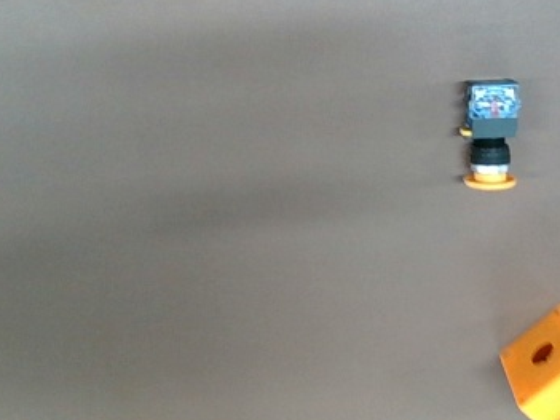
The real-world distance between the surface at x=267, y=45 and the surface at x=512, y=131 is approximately 7.4 inches.
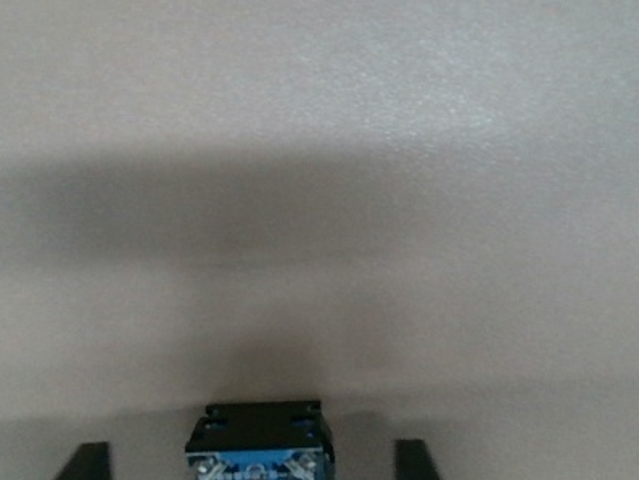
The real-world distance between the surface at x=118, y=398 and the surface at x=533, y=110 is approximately 5.3 inches.
